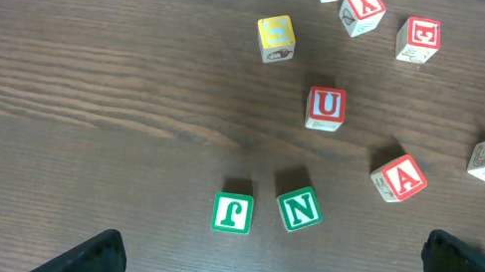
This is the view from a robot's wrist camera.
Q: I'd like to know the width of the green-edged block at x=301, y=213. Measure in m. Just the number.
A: 0.030
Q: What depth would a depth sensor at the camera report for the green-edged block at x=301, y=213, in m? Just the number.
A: 0.256
